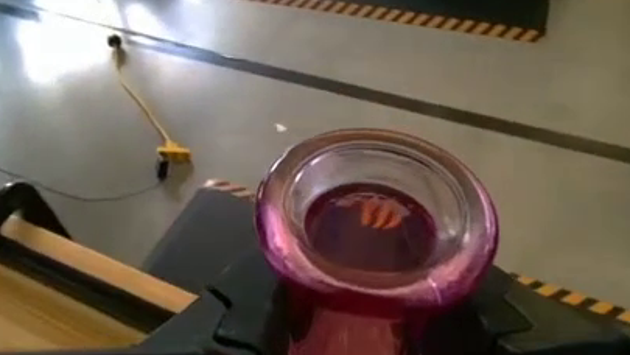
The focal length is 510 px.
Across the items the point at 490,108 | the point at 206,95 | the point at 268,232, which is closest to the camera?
the point at 268,232

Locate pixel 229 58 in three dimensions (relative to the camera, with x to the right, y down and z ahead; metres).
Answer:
(-0.369, -0.514, 2.150)

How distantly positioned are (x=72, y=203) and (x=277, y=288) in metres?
1.77

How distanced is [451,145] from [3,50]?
2078mm

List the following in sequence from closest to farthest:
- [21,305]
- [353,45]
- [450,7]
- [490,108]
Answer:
1. [21,305]
2. [490,108]
3. [353,45]
4. [450,7]

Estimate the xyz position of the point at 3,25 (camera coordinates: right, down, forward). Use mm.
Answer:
(-1573, -766, 2457)

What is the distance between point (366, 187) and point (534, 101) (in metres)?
1.95

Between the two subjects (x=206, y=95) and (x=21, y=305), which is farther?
(x=206, y=95)

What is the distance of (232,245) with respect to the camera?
58.40 inches

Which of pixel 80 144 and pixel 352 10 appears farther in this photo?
pixel 352 10

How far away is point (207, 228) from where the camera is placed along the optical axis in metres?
1.53

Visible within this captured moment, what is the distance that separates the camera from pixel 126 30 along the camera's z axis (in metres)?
2.36

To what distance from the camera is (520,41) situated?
2100 millimetres

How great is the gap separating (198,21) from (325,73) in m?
0.77

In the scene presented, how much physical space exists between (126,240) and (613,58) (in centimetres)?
193.1

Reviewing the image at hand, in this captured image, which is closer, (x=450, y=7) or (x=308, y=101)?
(x=308, y=101)

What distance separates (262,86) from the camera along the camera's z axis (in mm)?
2010

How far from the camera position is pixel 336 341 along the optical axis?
0.271ft

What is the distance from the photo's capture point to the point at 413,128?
5.867ft

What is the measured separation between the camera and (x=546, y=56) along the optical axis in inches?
79.43

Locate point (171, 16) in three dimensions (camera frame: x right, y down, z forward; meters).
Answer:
(-0.701, -0.789, 2.419)

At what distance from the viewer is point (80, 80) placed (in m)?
2.11

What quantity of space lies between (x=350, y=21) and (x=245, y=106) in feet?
2.33
